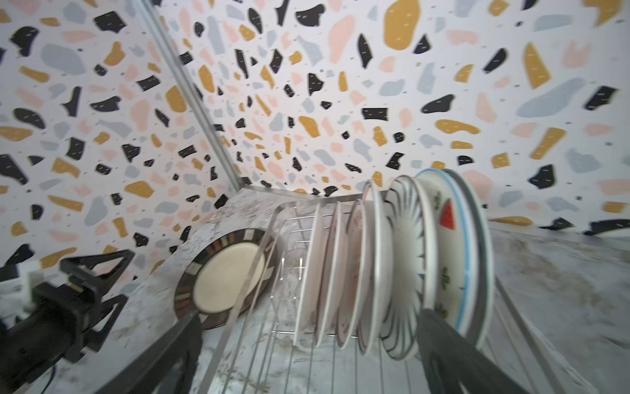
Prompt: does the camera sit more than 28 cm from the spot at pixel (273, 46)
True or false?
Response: true

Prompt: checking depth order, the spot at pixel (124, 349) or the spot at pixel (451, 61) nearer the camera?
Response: spot at pixel (451, 61)

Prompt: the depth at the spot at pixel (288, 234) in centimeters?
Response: 53.2

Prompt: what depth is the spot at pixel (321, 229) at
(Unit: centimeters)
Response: 26.7

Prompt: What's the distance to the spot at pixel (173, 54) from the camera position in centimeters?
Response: 59.5

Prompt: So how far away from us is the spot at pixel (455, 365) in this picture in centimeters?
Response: 7.0

